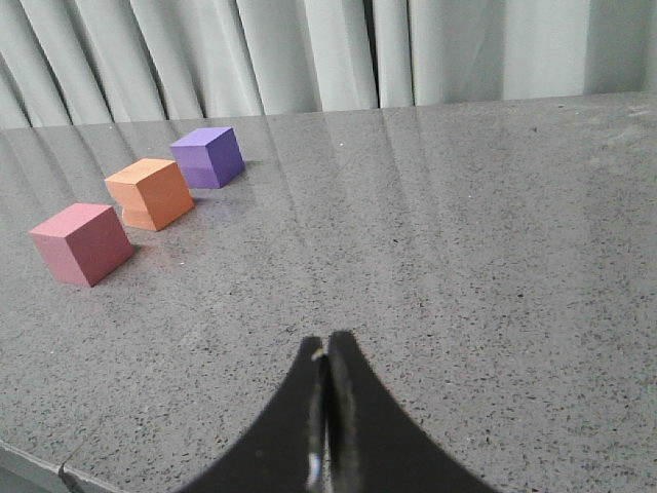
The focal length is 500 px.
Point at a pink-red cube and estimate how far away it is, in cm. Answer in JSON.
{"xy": [83, 242], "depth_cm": 48.6}
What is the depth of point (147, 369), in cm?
38.1
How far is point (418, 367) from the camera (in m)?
0.324
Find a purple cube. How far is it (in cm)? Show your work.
Location: (208, 157)
Edge pixels: (196, 129), (224, 185)
Size in the image = √((224 - 196)² + (185 - 129)²) = 63 px
Real size ≈ 8.5 cm
Distance from the camera = focal length × real size / size in the image = 500 × 8.5 / 63 = 67.5 cm
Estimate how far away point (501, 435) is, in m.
0.271
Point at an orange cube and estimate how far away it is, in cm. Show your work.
Location: (151, 192)
Edge pixels: (136, 163), (166, 226)
Size in the image = √((166 - 136)² + (226 - 163)²) = 70 px
Real size ≈ 8.2 cm
Distance from the camera = focal length × real size / size in the image = 500 × 8.2 / 70 = 58.6 cm
